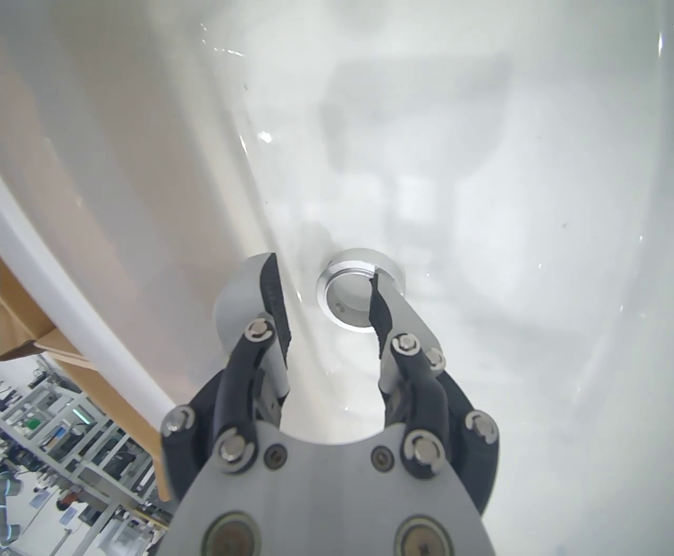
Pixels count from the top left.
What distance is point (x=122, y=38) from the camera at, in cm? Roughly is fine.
Approximately 8 centimeters.
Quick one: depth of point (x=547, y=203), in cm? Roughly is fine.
Approximately 10 centimeters.
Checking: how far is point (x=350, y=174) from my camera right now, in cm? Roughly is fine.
Approximately 12 centimeters.
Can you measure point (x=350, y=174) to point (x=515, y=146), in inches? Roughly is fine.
Approximately 3 inches.
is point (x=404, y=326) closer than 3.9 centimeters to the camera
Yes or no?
No.
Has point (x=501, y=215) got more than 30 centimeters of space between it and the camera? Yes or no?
No.
